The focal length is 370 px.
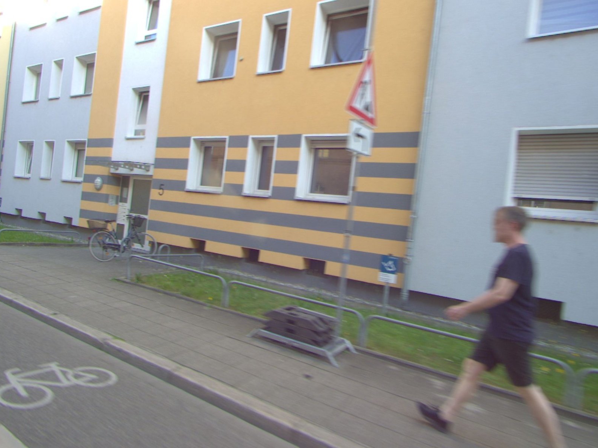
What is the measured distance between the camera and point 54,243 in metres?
10.7

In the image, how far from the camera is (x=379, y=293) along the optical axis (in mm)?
7073

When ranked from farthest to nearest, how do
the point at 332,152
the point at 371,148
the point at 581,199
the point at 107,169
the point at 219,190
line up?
the point at 107,169
the point at 219,190
the point at 332,152
the point at 581,199
the point at 371,148

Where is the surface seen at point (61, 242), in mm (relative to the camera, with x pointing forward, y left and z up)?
(11228, 7190, -536)

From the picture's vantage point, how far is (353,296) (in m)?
7.36

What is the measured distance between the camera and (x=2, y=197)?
48.6 ft

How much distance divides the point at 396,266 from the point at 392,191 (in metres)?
1.44

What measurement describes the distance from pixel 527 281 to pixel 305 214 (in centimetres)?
563

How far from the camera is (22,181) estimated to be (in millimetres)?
14067

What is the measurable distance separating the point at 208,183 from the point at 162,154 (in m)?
1.50

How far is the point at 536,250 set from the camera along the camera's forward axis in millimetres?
2558

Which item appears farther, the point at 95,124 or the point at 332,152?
the point at 95,124

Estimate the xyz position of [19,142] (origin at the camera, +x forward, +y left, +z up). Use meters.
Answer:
(14.39, 10.75, 3.02)

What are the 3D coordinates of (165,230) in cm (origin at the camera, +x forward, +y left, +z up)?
(996, 360, -18)

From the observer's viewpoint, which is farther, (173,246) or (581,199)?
(173,246)

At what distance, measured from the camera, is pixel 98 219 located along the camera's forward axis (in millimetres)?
11494

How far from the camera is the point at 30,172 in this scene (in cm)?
1372

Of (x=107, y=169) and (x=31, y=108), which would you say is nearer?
(x=107, y=169)

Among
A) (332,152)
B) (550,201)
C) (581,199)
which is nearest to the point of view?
(581,199)

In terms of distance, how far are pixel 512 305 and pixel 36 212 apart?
15.5m

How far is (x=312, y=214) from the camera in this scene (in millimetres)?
7801

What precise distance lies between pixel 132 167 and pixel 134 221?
1.74 m

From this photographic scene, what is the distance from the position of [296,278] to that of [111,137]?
7597 mm
